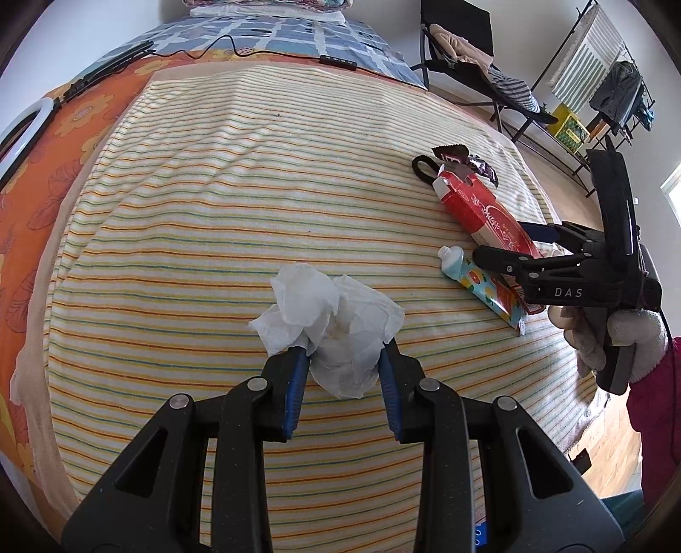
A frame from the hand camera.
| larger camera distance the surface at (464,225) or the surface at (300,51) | the surface at (300,51) |
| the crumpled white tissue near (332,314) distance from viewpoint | 0.10 meters |
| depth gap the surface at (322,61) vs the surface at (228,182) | 0.19 meters |
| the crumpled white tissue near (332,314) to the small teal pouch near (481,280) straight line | 0.14 meters |
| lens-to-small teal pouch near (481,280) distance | 0.18 meters |
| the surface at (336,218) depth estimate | 0.18 meters |
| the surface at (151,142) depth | 0.16 meters |
